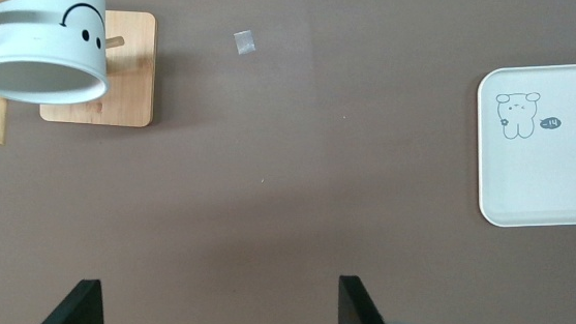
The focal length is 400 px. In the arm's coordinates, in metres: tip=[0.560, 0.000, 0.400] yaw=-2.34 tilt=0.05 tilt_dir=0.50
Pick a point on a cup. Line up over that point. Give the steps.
Cup: at (43, 32)
Going straight down, the gripper lands at: (256, 158)
Error right in the image ≈ -0.134 m
Error up in the image ≈ 0.127 m
Image right, in the arm's axes = (cos(yaw), sin(yaw)) = (cos(-2.34), sin(-2.34)) = (-0.696, -0.718)
Image up, in the arm's axes = (-sin(yaw), cos(yaw)) = (0.718, -0.696)
Move = error right × image right + error up × image up = -0.134 × (-0.696, -0.718) + 0.127 × (0.718, -0.696) = (0.184, 0.008) m
Target = tip + move = (0.560, 0.000) + (0.184, 0.008) = (0.744, 0.008) m
Distance to move = √(0.184² + 0.008²) = 0.184 m
Lined up before the move (within 0.02 m)? 0.184 ≥ 0.02, so no
